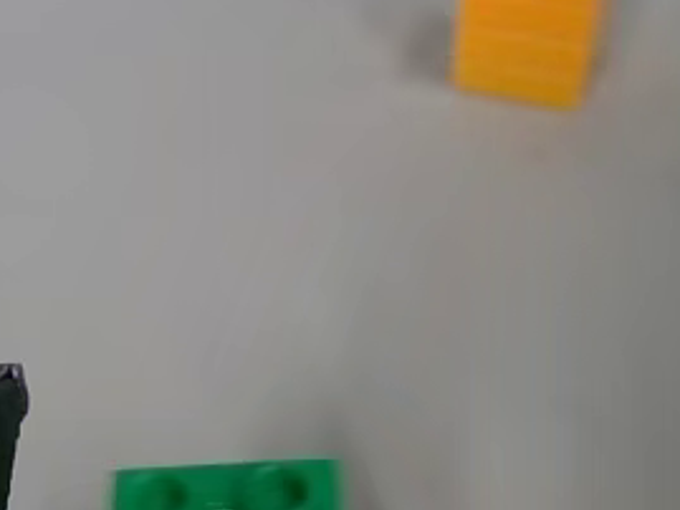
- Compute the norm of the vector from the spot at <529, 92> to the spot at <461, 347>. In centimetres, please. No need to be exact. Format: JSON
- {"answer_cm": 8}
- Distance of the spot at <552, 84> from the lens in centimetres? No need to be exact. Format: JSON
- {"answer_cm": 25}
- how far apart the spot at <552, 84> and the spot at <461, 61>
In centimetres, please. No need to be exact. Format: JSON
- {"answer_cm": 2}
- Is the spot at <461, 61> nearer the camera than the spot at <461, 347>, or is it the reverse? Format: JSON
- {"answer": "spot at <461, 347>"}
- The spot at <319, 453> is how far from the spot at <567, 150> in centimetres? No need to be exact. Format: JSON
- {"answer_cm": 11}
